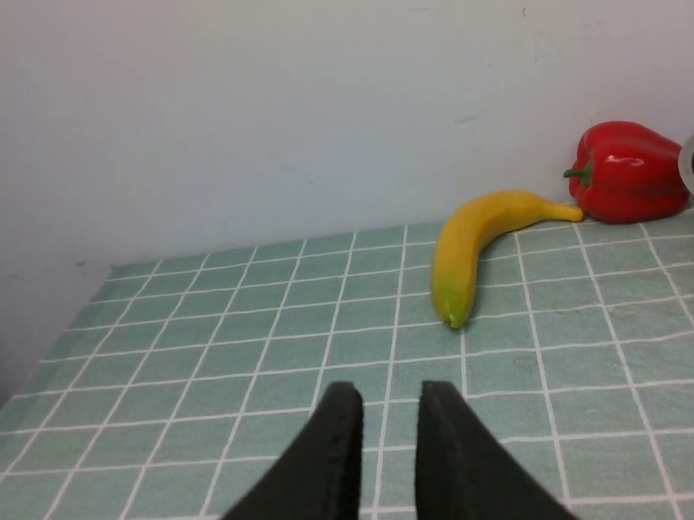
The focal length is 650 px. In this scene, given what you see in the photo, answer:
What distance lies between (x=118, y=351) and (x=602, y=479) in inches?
13.94

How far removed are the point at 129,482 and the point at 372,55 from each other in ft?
1.145

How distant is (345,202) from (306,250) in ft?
0.181

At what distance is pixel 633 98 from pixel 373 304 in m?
0.266

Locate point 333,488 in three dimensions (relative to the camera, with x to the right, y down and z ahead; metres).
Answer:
(-0.002, 0.028, 0.080)

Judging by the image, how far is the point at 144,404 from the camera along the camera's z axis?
44.0 cm

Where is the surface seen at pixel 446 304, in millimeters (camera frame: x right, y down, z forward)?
(66, 30, 432)

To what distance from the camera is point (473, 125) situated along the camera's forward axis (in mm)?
537

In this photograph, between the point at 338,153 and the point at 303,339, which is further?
the point at 338,153

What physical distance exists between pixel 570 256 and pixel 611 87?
14.3cm

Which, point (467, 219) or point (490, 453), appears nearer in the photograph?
point (490, 453)

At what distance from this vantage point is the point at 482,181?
0.563m

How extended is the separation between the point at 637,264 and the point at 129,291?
16.51 inches

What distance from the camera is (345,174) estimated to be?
57.0cm

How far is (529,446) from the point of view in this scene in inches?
13.33

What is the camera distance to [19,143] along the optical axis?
579mm

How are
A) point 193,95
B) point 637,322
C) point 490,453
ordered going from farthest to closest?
point 193,95, point 637,322, point 490,453

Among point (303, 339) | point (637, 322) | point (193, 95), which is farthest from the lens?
point (193, 95)

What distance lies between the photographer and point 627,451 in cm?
32.3

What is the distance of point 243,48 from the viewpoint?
519mm

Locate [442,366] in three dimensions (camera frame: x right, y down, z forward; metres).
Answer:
(0.060, 0.067, 0.409)

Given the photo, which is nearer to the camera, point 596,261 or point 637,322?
point 637,322

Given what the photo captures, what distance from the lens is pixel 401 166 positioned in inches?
22.12
